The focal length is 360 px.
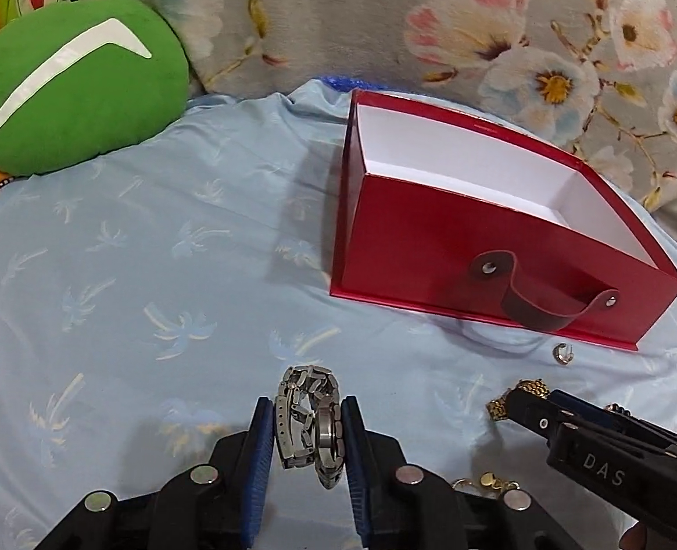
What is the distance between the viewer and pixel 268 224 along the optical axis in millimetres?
299

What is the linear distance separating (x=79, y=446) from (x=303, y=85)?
53.0 centimetres

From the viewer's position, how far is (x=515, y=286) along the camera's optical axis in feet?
0.764

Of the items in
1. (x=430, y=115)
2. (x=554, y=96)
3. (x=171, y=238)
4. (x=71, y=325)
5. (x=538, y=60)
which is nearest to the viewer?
(x=71, y=325)

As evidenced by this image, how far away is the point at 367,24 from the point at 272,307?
0.455 meters

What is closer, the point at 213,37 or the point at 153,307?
the point at 153,307

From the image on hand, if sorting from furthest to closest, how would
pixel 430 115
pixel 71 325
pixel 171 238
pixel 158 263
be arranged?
1. pixel 430 115
2. pixel 171 238
3. pixel 158 263
4. pixel 71 325

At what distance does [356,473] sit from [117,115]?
19.68 inches

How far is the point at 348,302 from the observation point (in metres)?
0.246

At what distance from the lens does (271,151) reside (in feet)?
1.302

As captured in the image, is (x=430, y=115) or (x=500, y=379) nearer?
(x=500, y=379)

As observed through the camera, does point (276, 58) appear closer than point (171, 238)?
No

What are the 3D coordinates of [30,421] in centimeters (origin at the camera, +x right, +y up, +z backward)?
(-17.3, -7.8, -13.3)

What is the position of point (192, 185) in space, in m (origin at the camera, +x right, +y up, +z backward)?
(-0.144, 0.093, -0.331)

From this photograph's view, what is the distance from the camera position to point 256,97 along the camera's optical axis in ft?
1.748

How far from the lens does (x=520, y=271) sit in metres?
0.224

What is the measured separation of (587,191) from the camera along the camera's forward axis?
38.3 centimetres

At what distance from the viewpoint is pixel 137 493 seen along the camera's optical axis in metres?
0.126

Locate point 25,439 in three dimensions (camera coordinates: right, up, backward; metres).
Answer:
(-0.171, -0.086, -0.124)

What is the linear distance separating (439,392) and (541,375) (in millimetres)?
92

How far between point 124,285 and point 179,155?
0.218 metres

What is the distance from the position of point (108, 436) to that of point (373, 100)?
0.402 metres

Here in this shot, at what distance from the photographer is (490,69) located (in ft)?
1.524
